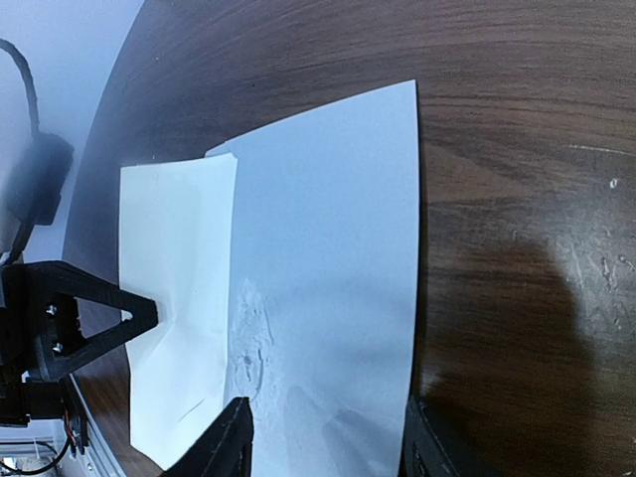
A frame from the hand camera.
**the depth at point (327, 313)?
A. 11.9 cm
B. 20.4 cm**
A.

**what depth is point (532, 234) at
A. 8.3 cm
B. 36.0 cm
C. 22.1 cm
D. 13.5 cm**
A.

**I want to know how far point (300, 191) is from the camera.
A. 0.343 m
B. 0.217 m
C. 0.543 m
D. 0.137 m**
D.

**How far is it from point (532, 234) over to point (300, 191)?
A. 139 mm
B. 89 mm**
B.

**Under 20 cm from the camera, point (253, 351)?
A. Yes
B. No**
A.

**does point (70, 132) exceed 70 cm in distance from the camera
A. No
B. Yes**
A.

